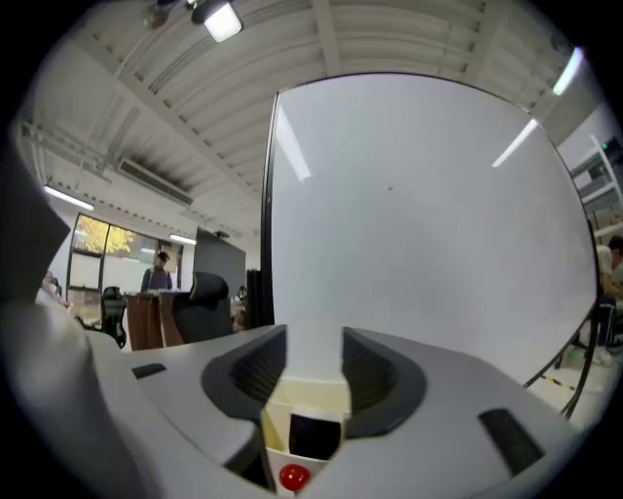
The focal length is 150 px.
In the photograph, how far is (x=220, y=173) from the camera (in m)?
2.540

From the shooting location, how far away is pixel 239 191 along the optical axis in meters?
3.146

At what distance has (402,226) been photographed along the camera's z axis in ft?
0.610

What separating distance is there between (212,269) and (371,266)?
170.0 centimetres

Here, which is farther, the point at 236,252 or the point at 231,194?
the point at 231,194

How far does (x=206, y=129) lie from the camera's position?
1.669 meters

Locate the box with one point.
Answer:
(307,395)

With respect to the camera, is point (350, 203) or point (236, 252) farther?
point (236, 252)

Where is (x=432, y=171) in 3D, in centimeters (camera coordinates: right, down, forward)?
(20.0, -13.0, 18.7)

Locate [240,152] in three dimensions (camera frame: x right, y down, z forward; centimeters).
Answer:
(-132.5, -179.4, 228.9)

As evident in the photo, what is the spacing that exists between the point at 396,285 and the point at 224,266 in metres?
1.892

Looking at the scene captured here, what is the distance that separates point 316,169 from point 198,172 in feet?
11.317

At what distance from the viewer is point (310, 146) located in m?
0.255

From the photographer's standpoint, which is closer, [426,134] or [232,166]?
[426,134]

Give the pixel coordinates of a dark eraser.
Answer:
(313,434)

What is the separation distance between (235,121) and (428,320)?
9.564 ft

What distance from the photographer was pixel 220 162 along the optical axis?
234.6 centimetres

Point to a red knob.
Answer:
(294, 477)

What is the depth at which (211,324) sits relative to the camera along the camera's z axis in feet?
2.260

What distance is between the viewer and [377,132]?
0.741ft
